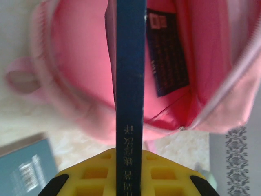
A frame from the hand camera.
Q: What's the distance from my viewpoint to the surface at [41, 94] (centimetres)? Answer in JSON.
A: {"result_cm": 21.4}
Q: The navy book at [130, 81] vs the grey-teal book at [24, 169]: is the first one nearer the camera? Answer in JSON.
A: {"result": true}
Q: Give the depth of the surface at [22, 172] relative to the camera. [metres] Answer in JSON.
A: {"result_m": 0.182}
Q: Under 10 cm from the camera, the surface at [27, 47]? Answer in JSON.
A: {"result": false}
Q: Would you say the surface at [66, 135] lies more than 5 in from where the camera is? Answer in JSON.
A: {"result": true}
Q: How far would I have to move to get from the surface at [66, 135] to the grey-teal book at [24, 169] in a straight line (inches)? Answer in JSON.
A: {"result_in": 2.6}
